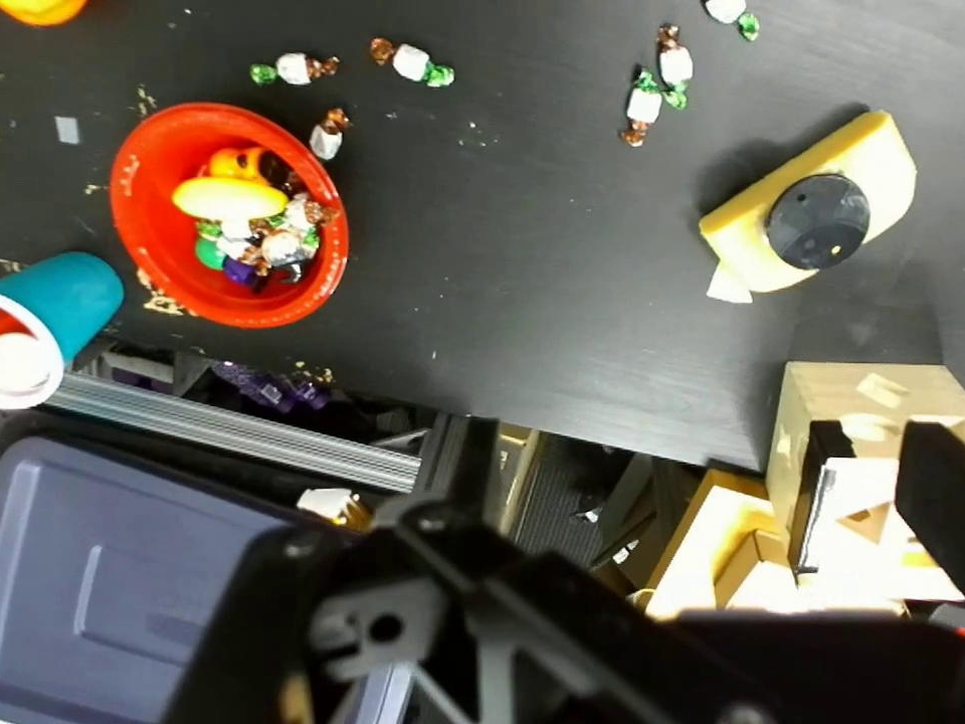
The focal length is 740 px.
how long the matt foam sponge brush located at [878, 164] is?
[1] 0.168 metres
[2] 0.087 metres

[1]

Give me the width of the matt foam sponge brush located at [878, 164], please.
[1] 0.043 metres
[2] 0.085 metres

[2]

Distance of the matt foam sponge brush located at [878, 164] relative to the glossy plastic bowl located at [255, 309]?
[1] 0.844 metres
[2] 0.484 metres

[2]

